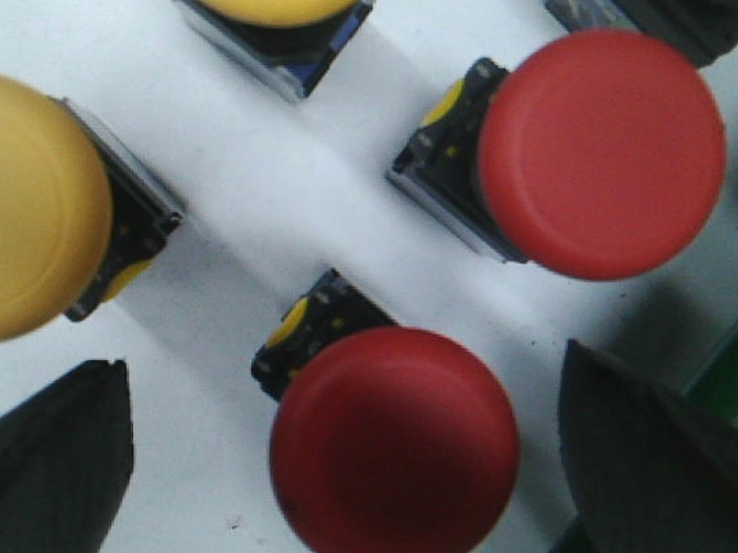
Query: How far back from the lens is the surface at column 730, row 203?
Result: 7 inches
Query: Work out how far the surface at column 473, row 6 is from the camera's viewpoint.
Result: 7 inches
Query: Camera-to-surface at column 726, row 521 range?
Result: 3 inches
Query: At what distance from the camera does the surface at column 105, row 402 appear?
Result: 4 inches
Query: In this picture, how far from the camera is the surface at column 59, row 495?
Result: 3 inches
